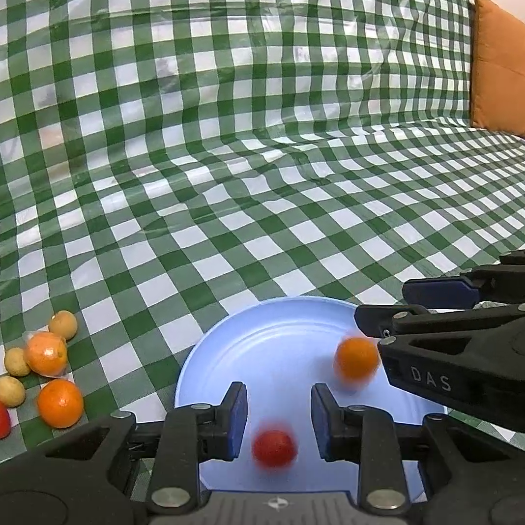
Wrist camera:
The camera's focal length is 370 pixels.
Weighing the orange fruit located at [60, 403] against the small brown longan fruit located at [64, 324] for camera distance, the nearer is the orange fruit.
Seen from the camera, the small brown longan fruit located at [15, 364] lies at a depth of 0.252 m.
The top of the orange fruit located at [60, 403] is 0.028 m above the tabletop.
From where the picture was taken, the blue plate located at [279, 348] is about 0.307 m away.
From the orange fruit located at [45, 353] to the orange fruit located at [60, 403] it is 0.051 m.
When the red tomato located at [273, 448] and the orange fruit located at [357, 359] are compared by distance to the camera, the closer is the red tomato.
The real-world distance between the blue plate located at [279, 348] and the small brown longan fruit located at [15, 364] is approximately 0.234 m.
